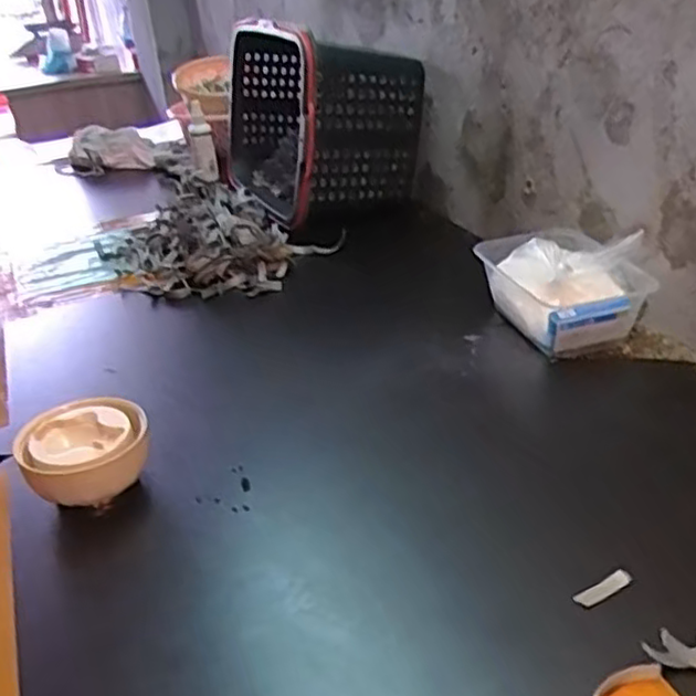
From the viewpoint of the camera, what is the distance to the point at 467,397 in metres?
0.633

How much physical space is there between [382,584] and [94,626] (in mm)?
176

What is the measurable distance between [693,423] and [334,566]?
29.8 centimetres

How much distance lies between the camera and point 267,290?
86.9 centimetres

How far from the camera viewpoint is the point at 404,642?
0.405 metres

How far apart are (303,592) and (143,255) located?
2.080 feet

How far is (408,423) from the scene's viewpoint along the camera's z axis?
0.603 meters

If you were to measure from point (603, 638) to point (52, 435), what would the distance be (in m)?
0.392

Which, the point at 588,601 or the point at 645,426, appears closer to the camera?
the point at 588,601

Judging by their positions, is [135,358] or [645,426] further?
[135,358]

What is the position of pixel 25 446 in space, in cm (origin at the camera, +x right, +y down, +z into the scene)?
(-23.3, 7.1, 52.6)

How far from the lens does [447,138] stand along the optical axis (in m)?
1.026

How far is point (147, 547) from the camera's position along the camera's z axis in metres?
0.496

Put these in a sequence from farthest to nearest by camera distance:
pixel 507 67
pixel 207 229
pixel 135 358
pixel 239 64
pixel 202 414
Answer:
pixel 239 64
pixel 207 229
pixel 507 67
pixel 135 358
pixel 202 414

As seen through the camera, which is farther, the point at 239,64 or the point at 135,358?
the point at 239,64

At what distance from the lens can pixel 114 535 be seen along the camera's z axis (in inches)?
20.13

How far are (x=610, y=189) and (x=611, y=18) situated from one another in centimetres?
15.2

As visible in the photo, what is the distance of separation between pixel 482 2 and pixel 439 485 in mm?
617

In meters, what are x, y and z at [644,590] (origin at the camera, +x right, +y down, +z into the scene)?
(0.171, 0.140, 0.425)

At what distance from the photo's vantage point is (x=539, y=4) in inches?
30.22

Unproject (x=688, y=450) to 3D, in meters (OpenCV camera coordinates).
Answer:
(0.244, 0.073, 0.532)

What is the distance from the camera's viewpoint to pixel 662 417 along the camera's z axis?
1.868 ft

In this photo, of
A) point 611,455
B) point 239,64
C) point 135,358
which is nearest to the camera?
point 611,455
